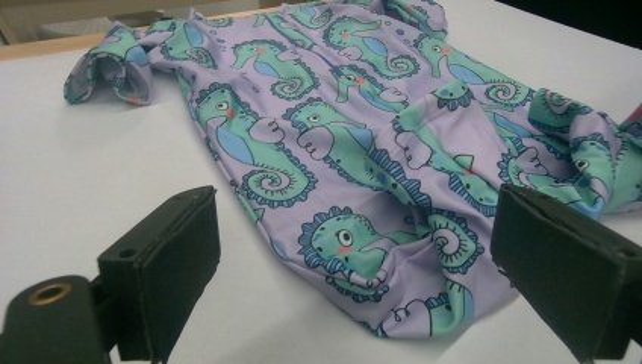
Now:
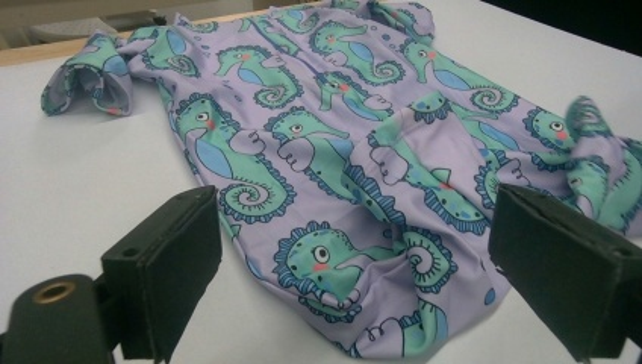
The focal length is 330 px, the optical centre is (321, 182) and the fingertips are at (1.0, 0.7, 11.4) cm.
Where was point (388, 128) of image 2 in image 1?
[412, 113]
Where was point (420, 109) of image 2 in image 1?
[443, 96]
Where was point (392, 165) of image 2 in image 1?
[416, 150]
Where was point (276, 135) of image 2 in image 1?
[295, 124]
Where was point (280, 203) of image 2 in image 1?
[302, 189]
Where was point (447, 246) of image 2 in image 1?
[472, 229]
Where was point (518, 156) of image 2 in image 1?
[535, 144]
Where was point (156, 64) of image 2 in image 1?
[175, 55]
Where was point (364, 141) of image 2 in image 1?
[388, 126]
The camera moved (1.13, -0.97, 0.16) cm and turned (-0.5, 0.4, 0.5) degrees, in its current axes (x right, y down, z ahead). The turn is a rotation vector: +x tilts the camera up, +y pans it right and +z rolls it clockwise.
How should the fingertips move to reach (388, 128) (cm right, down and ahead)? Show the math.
In image 1: (412, 113)
Lens distortion: small
Without the rotation = (412, 113) rotated by (0.5, -0.4, -0.5) degrees = (409, 109)
Disparity in x = 409 - 388 = 21 px
Pixels from centre = 409 - 321 = 88 px
Depth = (focal length · move right - pixels from centre · move ahead) / disparity = (330 · 1.13 - 88 · 0.16) / 21 = (372.9 - 14.08) / 21 = 358.82 / 21 = 17.1 cm
Right of the camera = (x - centre x) · depth / focal length = (388 - 321) · 17.1 / 330 = 3.5 cm
Down from the camera = (y - centre y) · depth / focal length = (128 - 182) · 17.1 / 330 = -2.8 cm
From the fingertips = (right, down, depth) - fingertips = (3.5, -2.8, 17.1) - (1.0, 0.7, 11.4) = (2.5, -3.5, 5.7) cm
Would closing now pinch that exact spot? no
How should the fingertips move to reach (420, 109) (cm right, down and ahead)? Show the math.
In image 1: (443, 96)
Lens distortion: small
Without the rotation = (443, 96) rotated by (0.5, -0.4, -0.5) degrees = (440, 92)
Disparity in x = 440 - 420 = 20 px
Pixels from centre = 440 - 321 = 119 px
Depth = (focal length · move right - pixels from centre · move ahead) / disparity = (330 · 1.13 - 119 · 0.16) / 20 = (372.9 - 19.04) / 20 = 353.86 / 20 = 17.7 cm
Right of the camera = (x - centre x) · depth / focal length = (420 - 321) · 17.7 / 330 = 5.3 cm
Down from the camera = (y - centre y) · depth / focal length = (109 - 182) · 17.7 / 330 = -3.9 cm
From the fingertips = (right, down, depth) - fingertips = (5.3, -3.9, 17.7) - (1.0, 0.7, 11.4) = (4.3, -4.6, 6.3) cm
Would closing now pinch that exact spot? no
